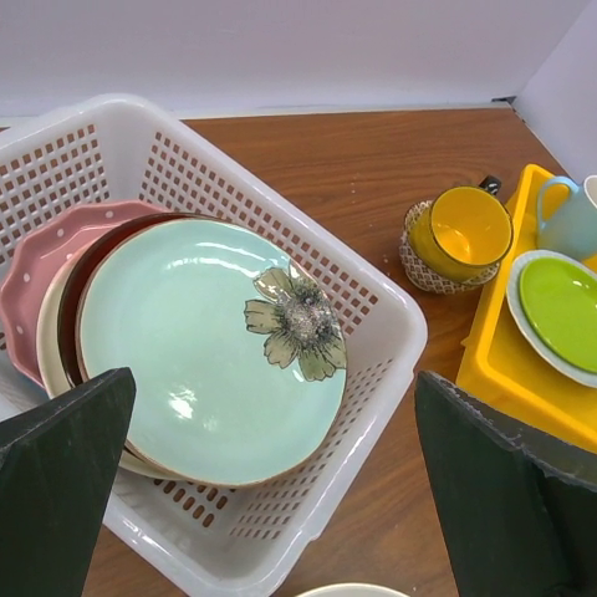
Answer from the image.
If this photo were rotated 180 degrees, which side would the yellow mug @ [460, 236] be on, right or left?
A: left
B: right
A
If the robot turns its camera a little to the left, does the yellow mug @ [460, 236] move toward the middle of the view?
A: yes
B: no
B
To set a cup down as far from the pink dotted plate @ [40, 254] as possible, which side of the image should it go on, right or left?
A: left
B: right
B
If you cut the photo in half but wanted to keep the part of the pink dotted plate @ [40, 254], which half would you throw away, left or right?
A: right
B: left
A
